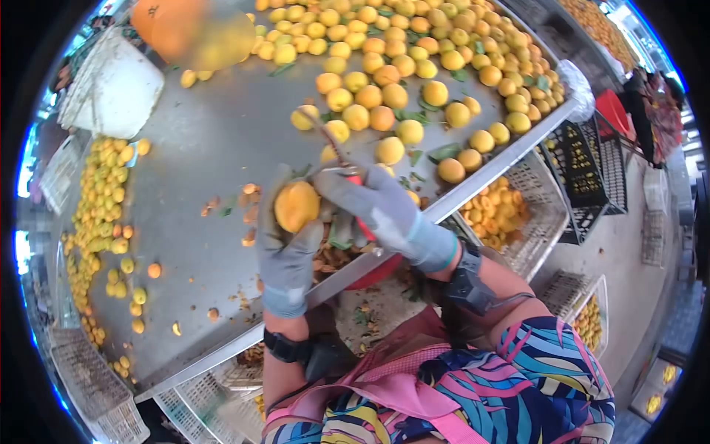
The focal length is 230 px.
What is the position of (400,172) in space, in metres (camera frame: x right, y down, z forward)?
(0.060, -0.098, 0.377)

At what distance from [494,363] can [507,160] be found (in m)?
0.318

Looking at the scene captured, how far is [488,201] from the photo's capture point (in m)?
0.643

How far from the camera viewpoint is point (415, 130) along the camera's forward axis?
344 mm

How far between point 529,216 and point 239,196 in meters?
0.904

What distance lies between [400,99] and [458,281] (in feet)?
1.035

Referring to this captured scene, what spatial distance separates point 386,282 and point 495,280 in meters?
0.536

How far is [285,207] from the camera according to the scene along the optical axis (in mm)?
210

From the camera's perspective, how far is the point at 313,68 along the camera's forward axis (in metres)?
0.398

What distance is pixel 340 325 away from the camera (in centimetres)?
74.7

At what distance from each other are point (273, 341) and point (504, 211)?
0.725m

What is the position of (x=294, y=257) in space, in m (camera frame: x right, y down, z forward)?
(-0.070, 0.027, 0.218)

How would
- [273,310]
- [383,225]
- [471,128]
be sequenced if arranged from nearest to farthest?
1. [383,225]
2. [273,310]
3. [471,128]

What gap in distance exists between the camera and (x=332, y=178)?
19.6 centimetres

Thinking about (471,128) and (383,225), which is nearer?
(383,225)

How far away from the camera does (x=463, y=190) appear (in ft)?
1.074

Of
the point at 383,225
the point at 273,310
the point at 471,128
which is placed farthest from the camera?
the point at 471,128

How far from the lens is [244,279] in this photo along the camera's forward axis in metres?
0.361

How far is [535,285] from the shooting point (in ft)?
2.414

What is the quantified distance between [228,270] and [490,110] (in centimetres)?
61.6

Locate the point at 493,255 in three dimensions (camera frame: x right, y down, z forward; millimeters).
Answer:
(222, 44, 349)
